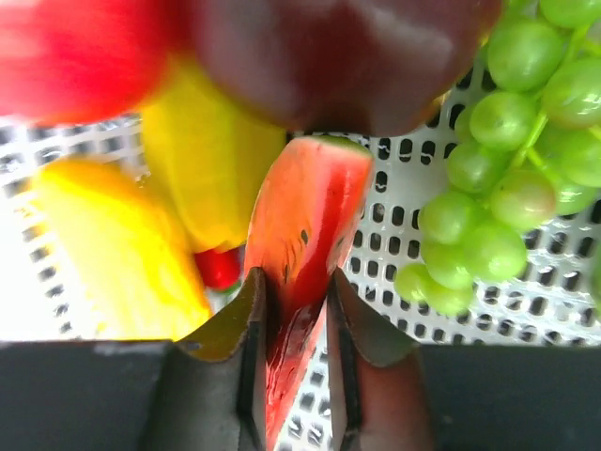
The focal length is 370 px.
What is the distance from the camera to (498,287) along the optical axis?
0.554 ft

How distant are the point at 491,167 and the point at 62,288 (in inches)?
9.80

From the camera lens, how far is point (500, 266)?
11.7 centimetres

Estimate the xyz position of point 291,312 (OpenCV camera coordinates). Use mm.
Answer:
(-4, 26, 118)

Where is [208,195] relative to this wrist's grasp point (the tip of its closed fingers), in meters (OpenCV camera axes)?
(-0.038, -0.033, 0.003)

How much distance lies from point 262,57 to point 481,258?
0.298 ft

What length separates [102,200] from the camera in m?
0.138

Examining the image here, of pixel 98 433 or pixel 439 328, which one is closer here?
pixel 98 433

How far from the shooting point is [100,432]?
0.095 feet

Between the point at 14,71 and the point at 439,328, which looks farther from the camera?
the point at 439,328

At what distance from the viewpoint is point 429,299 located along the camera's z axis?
0.487 ft

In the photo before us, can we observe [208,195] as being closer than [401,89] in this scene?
No

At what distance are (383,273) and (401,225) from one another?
0.098ft

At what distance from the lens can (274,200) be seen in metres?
0.119

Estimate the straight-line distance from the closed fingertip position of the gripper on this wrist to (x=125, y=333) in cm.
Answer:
8.2

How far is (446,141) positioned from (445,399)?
0.138m

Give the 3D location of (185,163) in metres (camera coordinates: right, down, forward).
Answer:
(-0.047, -0.026, 0.145)

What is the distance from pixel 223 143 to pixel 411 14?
0.085 m

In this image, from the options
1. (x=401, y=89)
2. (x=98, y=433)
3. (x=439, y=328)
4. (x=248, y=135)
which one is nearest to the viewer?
(x=98, y=433)

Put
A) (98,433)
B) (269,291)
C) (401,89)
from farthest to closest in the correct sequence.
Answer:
(269,291) > (401,89) > (98,433)

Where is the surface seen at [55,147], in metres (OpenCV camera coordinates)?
(-0.143, -0.047, 0.210)

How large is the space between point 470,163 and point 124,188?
0.414 ft

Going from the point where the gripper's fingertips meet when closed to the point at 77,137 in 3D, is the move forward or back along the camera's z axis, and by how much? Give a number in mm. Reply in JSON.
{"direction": "forward", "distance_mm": 66}

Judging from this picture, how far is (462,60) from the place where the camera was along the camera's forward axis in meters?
0.094

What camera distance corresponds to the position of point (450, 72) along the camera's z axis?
0.314ft

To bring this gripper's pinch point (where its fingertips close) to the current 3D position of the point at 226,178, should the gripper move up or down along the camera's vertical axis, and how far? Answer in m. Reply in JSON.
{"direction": "up", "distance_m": 0.041}

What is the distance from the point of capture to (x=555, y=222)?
149 millimetres
